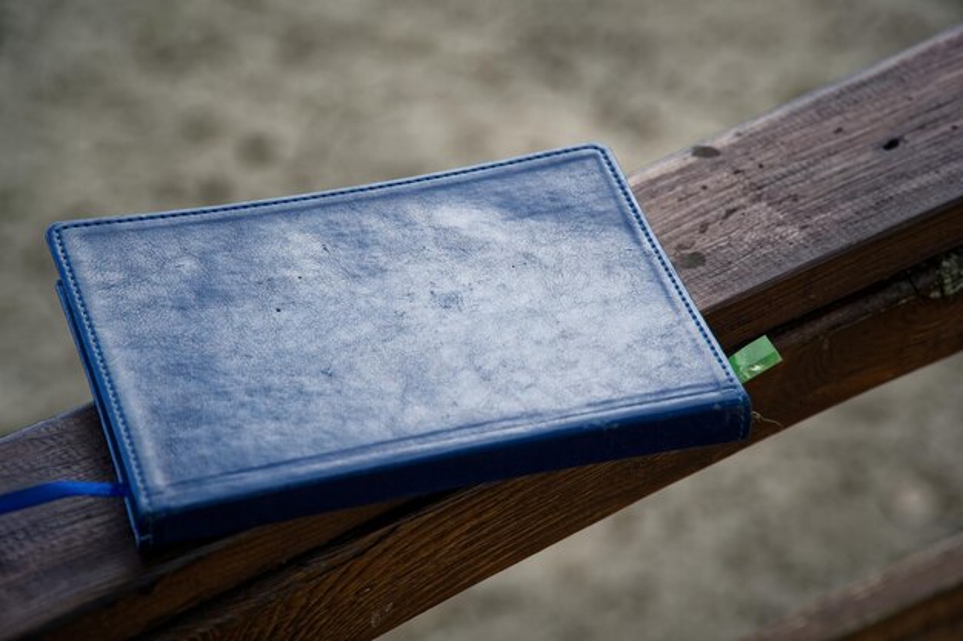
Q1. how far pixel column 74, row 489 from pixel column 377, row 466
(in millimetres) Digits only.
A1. 97

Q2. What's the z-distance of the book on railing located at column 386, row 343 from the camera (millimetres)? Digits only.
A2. 718

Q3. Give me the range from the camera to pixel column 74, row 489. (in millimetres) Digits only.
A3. 685

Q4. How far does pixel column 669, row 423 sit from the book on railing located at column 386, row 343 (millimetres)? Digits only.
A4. 98

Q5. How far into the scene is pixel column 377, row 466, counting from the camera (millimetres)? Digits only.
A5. 677

